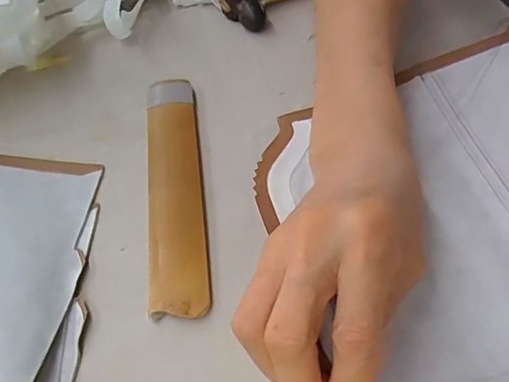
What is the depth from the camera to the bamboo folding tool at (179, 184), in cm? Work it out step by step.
Opposite edges: (178, 79), (181, 317)
True span across the line of sight ≈ 14.1 cm
Span in the image = √((181 − 178)² + (317 − 79)²) = 238 px
Focal length ≈ 490 px
Distance from the camera = focal length × true span / span in the image = 490 × 14.1 / 238 = 29.0 cm
